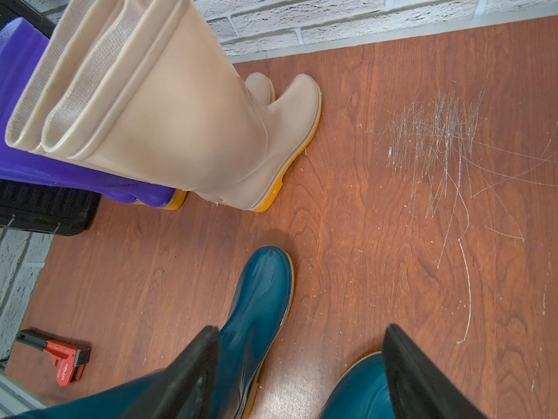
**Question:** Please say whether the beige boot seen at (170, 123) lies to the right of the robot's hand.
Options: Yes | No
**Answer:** No

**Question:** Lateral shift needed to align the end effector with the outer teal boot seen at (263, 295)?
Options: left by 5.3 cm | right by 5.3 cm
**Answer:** left by 5.3 cm

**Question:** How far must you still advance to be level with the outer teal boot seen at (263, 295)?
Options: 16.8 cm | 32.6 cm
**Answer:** 16.8 cm

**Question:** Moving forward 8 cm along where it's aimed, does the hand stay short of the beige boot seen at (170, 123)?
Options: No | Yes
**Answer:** Yes

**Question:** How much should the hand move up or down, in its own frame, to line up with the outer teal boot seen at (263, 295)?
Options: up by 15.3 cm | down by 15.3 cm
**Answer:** down by 15.3 cm

